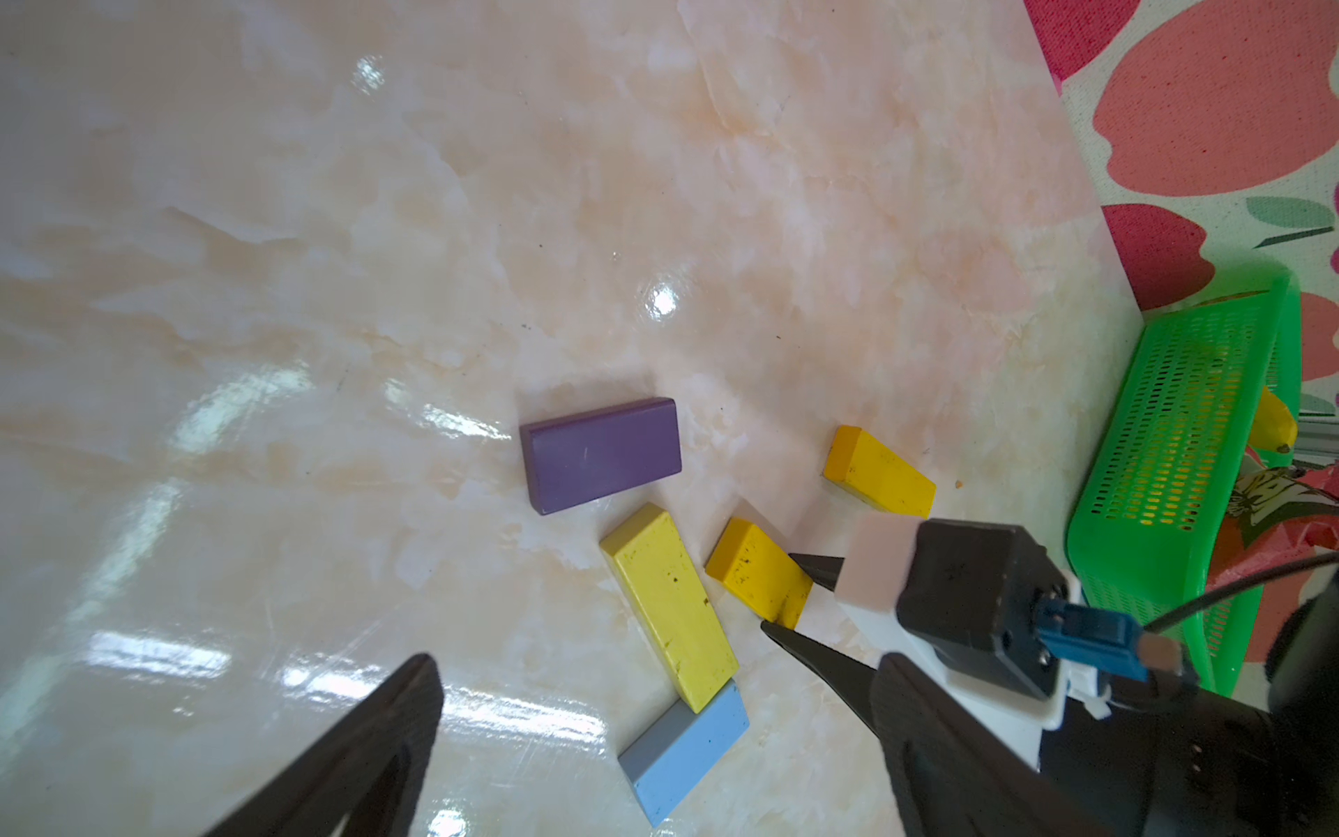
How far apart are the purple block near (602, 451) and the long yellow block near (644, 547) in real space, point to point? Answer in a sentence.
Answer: In the real scene, the purple block near (602, 451) and the long yellow block near (644, 547) are separated by 43 mm, point to point.
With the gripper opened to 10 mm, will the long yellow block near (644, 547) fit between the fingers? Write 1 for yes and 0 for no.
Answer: 0
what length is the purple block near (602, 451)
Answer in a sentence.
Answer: At its longest, the purple block near (602, 451) measures roughly 61 mm.
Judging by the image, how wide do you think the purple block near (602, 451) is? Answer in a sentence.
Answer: Side to side, the width of the purple block near (602, 451) is about 30 mm.
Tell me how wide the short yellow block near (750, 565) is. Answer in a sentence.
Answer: The physical width of the short yellow block near (750, 565) comes out to 30 mm.
